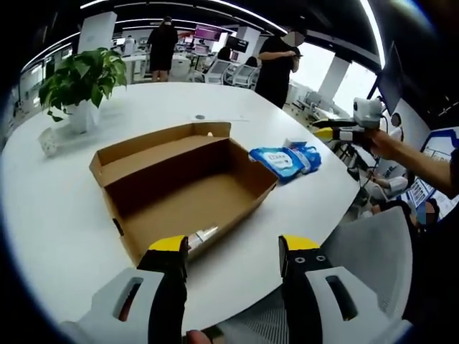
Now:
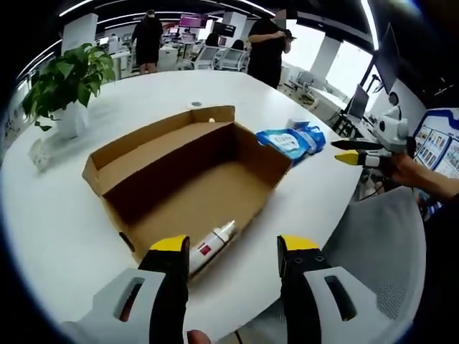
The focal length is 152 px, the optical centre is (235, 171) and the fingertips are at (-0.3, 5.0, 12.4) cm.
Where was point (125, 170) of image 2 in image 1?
[127, 169]
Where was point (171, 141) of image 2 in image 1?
[172, 149]
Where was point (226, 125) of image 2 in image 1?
[221, 139]
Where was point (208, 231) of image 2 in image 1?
[192, 233]
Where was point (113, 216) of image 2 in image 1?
[111, 208]
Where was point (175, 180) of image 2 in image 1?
[170, 184]
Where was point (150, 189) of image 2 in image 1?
[147, 189]
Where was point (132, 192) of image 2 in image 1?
[130, 189]
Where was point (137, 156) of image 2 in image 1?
[139, 159]
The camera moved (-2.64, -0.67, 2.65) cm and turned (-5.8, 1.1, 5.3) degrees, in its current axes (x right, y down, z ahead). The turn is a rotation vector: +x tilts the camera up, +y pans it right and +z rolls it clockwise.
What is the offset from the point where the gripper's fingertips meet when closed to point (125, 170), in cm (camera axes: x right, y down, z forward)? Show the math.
Match in image 1: (127, 169)
Lens distortion: too large to triangulate
Depth by eye ~ 19.4 cm
Right of the camera ~ -17.2 cm
Down from the camera ~ -0.1 cm
Offset = (right, down, depth) - fingertips = (-17.2, -0.1, 19.4) - (-0.3, 5.0, 12.4) = (-16.9, -5.1, 7.0) cm
If I closed now, would that point be between the fingertips? no
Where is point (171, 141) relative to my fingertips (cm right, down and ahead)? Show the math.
Match in image 1: (172, 149)
Lens distortion: small
With the camera's turn undone = (172, 149) rotated by (5.8, -1.1, -5.3) degrees = (165, 139)
Disparity in x = 165 - 171 = -6 px, too small to triangulate
Depth by eye ~ 27.3 cm
Right of the camera ~ -12.3 cm
Down from the camera ~ -5.7 cm
Offset = (right, down, depth) - fingertips = (-12.3, -5.7, 27.3) - (-0.3, 5.0, 12.4) = (-12.0, -10.7, 14.9) cm
If I closed now, would that point be between the fingertips? no
